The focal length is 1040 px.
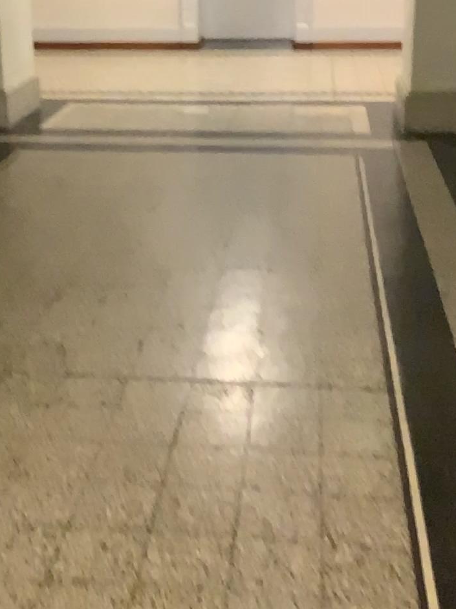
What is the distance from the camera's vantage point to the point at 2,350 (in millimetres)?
3484

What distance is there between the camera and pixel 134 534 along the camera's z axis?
253 cm

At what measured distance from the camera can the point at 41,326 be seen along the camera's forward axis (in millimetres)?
3683

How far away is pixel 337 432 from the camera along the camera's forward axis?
2.99 m

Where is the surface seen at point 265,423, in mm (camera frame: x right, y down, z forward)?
(104, 335, 3041)

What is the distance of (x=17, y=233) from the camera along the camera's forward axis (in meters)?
4.67

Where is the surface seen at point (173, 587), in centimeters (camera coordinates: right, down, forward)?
(-12, 61, 235)

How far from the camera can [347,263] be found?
4307mm

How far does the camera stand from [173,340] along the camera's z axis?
3.58m

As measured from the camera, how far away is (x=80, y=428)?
299 centimetres

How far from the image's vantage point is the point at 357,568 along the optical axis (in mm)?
2419
